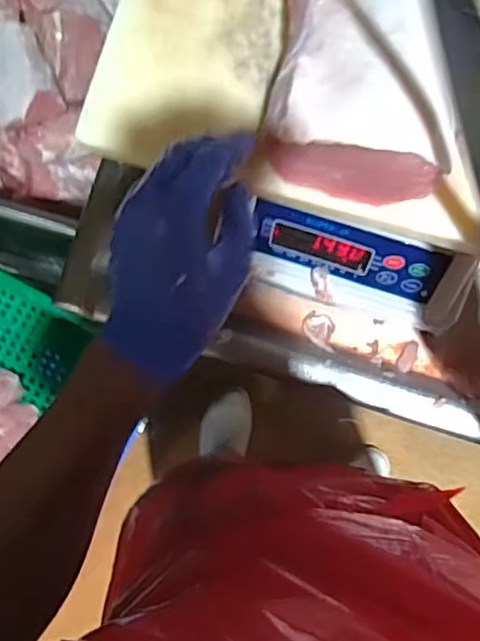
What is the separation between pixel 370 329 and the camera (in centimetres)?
61.3

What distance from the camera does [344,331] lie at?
0.618m

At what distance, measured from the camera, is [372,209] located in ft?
1.465

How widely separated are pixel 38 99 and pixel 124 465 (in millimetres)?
775

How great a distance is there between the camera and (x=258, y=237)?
55.1 cm

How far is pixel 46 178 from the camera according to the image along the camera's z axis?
105.3cm

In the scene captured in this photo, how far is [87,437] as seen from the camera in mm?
385

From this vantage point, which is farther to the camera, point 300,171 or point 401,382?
point 401,382

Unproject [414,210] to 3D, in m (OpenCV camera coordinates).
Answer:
(0.121, -0.076, 0.442)

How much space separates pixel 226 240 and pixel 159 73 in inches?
6.62

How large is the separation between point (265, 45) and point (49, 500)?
0.348 m

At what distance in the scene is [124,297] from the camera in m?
0.391

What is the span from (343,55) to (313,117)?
0.044m

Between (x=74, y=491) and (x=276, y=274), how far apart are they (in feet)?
0.899

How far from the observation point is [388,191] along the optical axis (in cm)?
43.6

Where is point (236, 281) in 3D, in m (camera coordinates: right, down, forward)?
(-0.002, -0.023, 0.390)

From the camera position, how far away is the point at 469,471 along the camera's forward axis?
4.638 feet

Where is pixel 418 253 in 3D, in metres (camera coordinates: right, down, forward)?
(0.145, -0.054, 0.515)

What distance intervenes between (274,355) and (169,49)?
272 millimetres
